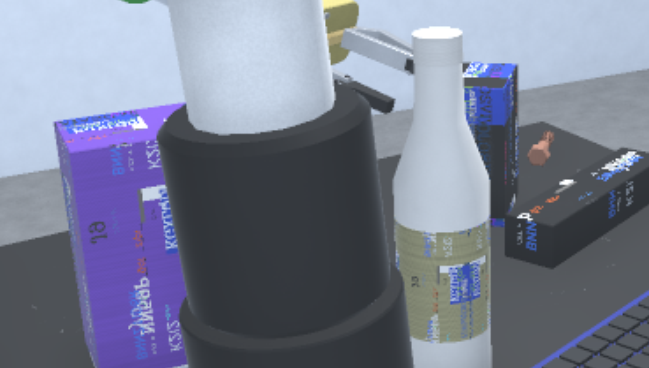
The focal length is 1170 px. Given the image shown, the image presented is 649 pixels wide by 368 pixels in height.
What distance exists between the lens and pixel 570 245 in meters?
0.924

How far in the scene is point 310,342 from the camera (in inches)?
13.19

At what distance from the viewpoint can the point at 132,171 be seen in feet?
2.446

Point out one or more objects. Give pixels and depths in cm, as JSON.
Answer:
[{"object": "bottle", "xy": [444, 226], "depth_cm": 70.2}, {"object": "box", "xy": [584, 206], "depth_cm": 93.0}]

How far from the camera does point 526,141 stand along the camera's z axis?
1.200 m

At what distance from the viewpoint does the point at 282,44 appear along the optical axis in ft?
1.044

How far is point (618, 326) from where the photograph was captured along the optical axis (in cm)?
78.1

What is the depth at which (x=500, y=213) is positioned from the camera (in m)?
0.991

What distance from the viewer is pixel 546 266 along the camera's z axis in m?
0.913
